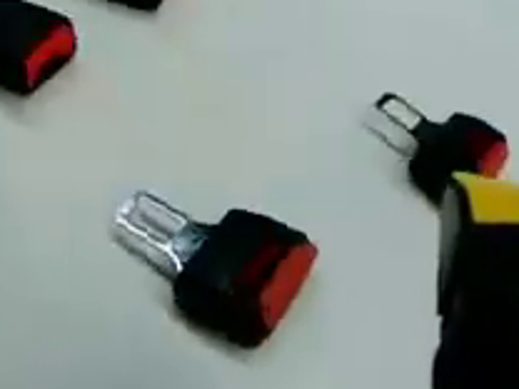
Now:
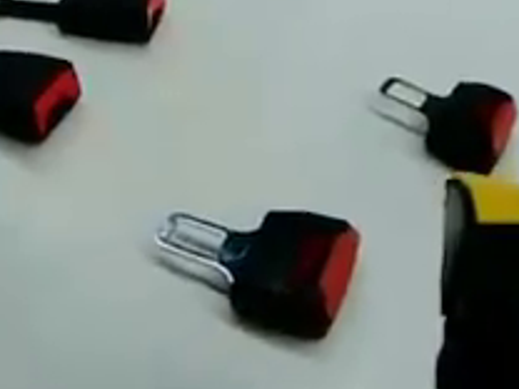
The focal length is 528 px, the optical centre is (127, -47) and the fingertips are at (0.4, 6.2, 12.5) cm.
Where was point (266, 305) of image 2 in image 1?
[210, 304]
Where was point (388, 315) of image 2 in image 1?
[340, 329]
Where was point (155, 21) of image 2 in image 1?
out of view
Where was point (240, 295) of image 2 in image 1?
[185, 289]
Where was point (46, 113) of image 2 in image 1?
[37, 66]
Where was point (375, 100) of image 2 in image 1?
[369, 115]
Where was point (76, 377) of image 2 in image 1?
[18, 343]
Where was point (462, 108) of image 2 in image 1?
[455, 138]
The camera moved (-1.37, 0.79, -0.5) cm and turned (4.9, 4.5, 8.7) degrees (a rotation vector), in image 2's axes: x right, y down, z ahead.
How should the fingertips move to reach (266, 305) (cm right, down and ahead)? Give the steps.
Match in image 1: (210, 304)
Lens distortion: too large to triangulate
Estimated depth ≈ 16.6 cm
Right of the camera ≈ 5.4 cm
Down from the camera ≈ 13.7 cm
From the fingertips = (right, down, depth) - fingertips = (5.4, 13.7, 16.6) - (0.4, 6.2, 12.5) = (5.0, 7.5, 4.1) cm
Between the fingers? no
